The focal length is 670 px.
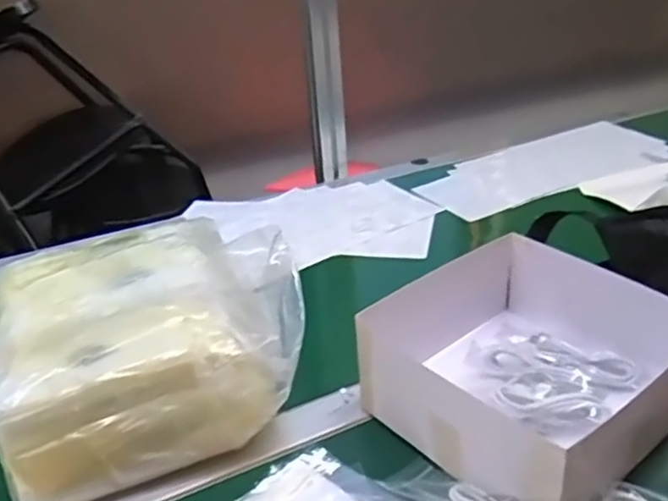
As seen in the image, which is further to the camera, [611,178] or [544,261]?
[611,178]

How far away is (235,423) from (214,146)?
1783 millimetres

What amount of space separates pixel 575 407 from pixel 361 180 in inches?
22.32

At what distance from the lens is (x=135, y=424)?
495 millimetres

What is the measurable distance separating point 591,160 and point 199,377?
0.802 m

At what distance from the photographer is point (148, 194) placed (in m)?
1.827

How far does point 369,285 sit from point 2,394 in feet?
1.446

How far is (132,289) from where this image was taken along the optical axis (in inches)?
21.30

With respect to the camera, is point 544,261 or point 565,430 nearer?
point 565,430

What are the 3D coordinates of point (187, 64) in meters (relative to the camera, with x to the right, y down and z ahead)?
(-0.442, -0.566, 2.070)

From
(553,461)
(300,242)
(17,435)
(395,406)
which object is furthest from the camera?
(300,242)

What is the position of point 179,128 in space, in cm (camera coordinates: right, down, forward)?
(-48.9, -39.0, 217.2)

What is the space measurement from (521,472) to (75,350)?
0.325m

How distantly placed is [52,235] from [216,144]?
28.98 inches

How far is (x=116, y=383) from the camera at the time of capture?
0.491m

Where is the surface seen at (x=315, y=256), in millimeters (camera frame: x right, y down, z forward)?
(-22, 8, 810)

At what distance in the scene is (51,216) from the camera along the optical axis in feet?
5.215

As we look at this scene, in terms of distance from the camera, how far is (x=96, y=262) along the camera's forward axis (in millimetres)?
578

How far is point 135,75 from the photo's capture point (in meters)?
2.079

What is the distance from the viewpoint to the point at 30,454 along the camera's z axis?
47.8 cm

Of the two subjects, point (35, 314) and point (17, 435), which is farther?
point (35, 314)

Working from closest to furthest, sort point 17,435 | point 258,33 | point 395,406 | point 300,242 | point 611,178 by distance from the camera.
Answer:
1. point 17,435
2. point 395,406
3. point 300,242
4. point 611,178
5. point 258,33

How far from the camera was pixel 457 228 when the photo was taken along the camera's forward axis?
2.822 feet
